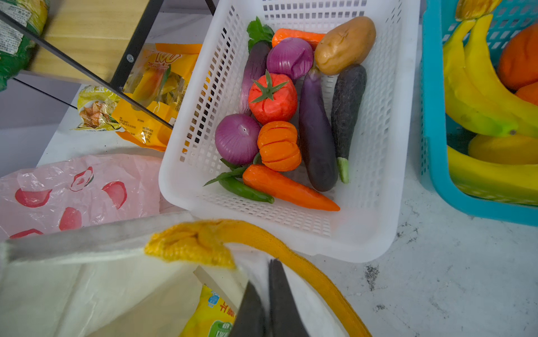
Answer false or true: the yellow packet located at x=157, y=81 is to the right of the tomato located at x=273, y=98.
false
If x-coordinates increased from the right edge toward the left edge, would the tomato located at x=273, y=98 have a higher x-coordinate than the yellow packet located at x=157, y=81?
no
